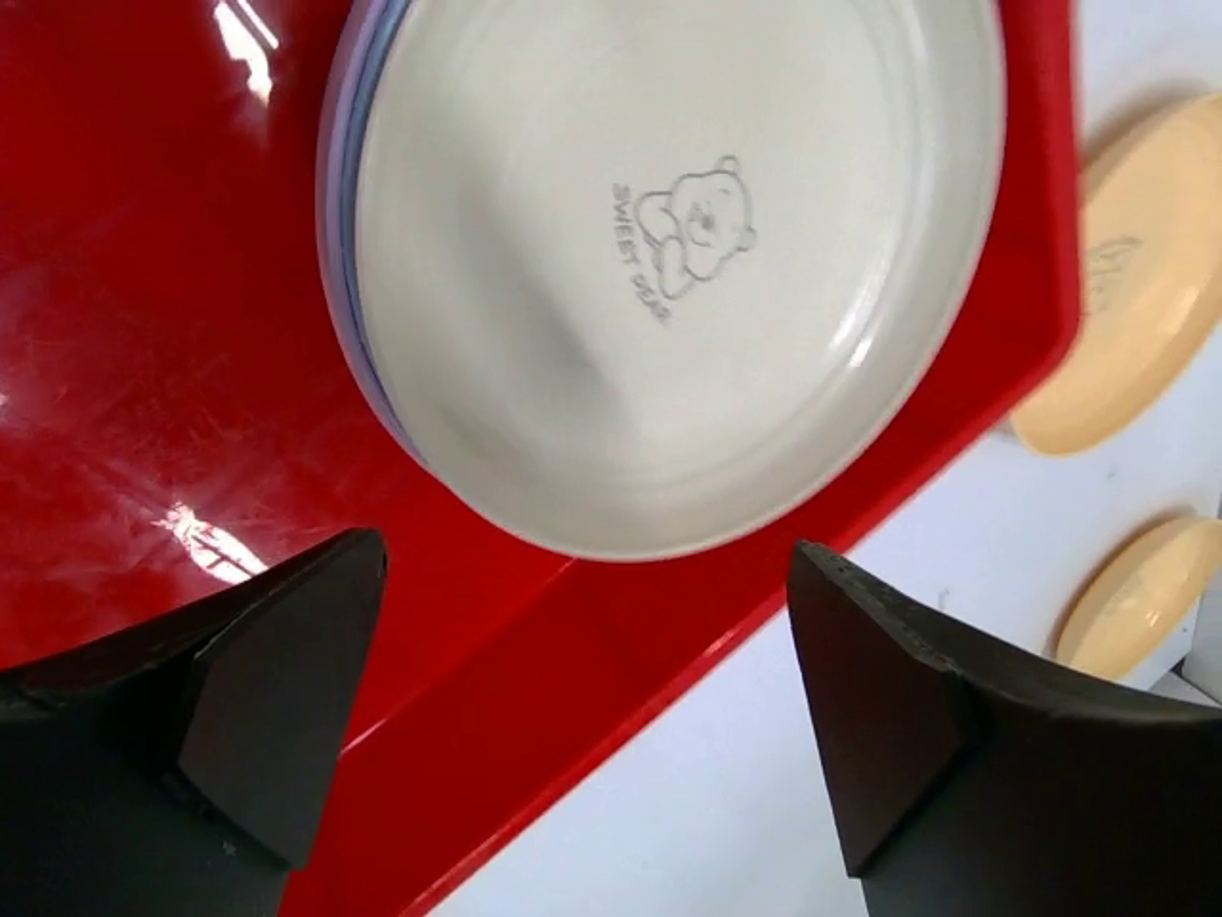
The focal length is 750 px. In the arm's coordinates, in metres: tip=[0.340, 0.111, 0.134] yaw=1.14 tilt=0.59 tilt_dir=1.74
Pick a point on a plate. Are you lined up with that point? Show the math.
Plate: at (562, 362)
Going straight down, the gripper lands at: (470, 413)
Offset right in the image ≈ 0.028 m
Offset up in the image ≈ 0.007 m
Image right, in the arm's axes = (cos(yaw), sin(yaw)) = (cos(1.14), sin(1.14)) = (0.418, 0.909)
Image up, in the arm's axes = (-sin(yaw), cos(yaw)) = (-0.909, 0.418)
Move = offset right × image right + offset up × image up = 0.028 × (0.418, 0.909) + 0.007 × (-0.909, 0.418) = (0.005, 0.028) m
Goal = tip + move = (0.340, 0.111) + (0.005, 0.028) = (0.345, 0.139) m
Length of the move = √(0.005² + 0.028²) = 0.028 m
Lined up (within 0.02 m)? 0.028 ≥ 0.02, so no
